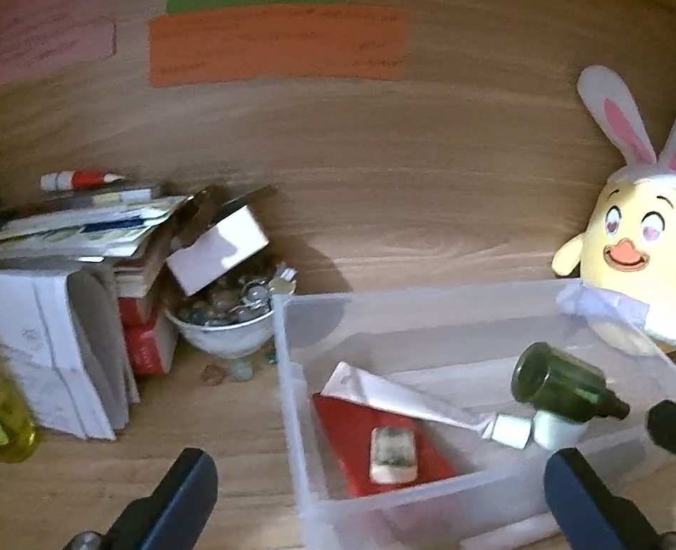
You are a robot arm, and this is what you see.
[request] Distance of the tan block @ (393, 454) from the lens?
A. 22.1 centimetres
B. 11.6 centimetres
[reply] A
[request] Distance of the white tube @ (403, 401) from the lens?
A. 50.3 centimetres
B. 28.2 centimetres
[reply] B
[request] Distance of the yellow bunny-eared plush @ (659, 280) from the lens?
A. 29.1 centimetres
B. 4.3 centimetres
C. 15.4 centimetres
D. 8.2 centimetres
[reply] A
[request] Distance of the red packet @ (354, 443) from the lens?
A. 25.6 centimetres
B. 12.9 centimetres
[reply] A
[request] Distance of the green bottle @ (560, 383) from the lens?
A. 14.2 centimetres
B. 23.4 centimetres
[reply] B
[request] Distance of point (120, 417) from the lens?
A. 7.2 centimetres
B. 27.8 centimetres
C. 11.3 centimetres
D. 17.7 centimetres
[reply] B
